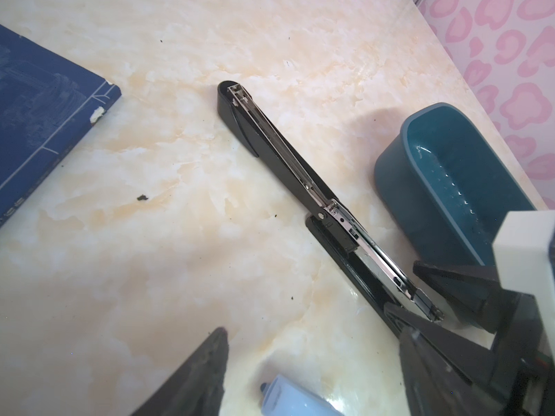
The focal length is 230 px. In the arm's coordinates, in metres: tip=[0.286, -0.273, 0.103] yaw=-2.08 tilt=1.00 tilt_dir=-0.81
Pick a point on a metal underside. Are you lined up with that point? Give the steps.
Metal underside: pixel (285, 151)
Spot straight below the gripper: (256, 338)
Gap right in the image ≈ 0.005 m
Gap up in the image ≈ 0.140 m
Image right, in the arm's axes = (cos(yaw), sin(yaw)) = (cos(-2.08), sin(-2.08)) = (-0.487, -0.873)
Image up, in the arm's axes = (-sin(yaw), cos(yaw)) = (0.873, -0.487)
Move = gap right * image right + gap up * image up = 0.005 * (-0.487, -0.873) + 0.140 * (0.873, -0.487) = (0.120, -0.073) m
Target = tip + move = (0.286, -0.273) + (0.120, -0.073) = (0.406, -0.346) m
Length of the move = sqrt(0.120^2 + (-0.073)^2) = 0.140 m
Lined up (within 0.02 m)? 0.140 >= 0.02, so no
